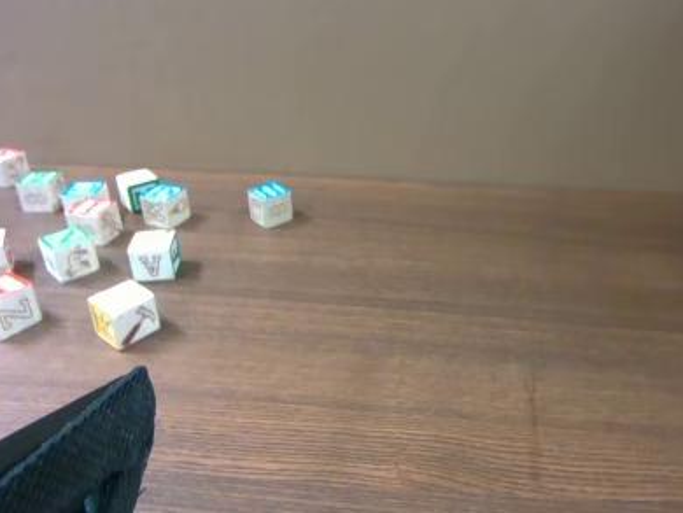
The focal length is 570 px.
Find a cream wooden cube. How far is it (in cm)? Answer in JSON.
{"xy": [67, 247], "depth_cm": 43.3}
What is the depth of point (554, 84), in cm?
59.8
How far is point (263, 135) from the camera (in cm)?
63.0
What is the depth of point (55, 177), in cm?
54.5
